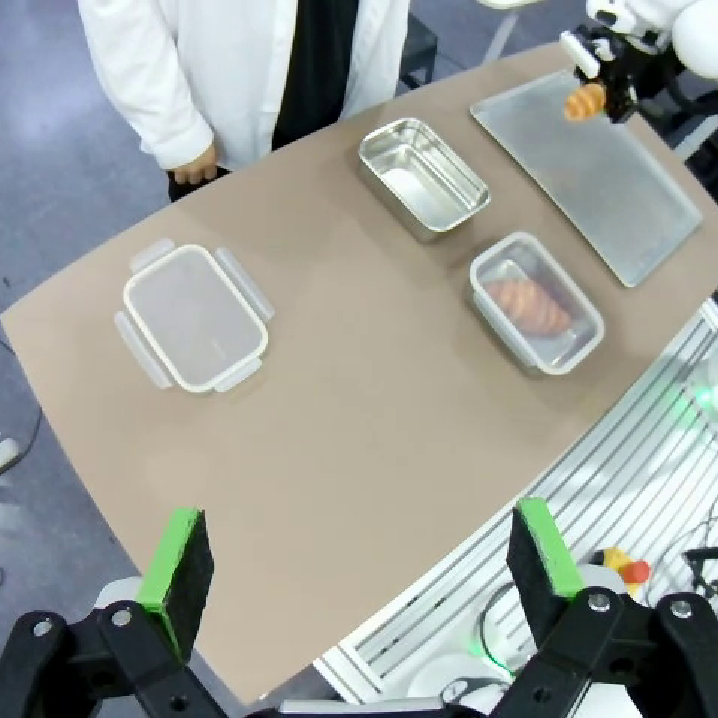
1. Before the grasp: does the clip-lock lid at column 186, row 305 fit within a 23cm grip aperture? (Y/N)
Y
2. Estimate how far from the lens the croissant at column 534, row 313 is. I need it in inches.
approximately 29in
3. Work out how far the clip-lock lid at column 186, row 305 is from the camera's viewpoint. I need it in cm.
approximately 67cm
